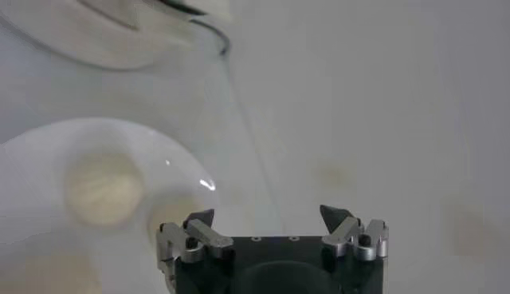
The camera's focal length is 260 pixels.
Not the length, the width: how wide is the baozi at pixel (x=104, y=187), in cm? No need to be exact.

About 8 centimetres

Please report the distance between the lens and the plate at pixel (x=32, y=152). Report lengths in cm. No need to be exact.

About 25 centimetres

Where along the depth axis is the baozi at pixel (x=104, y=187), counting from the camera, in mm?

About 301 millimetres

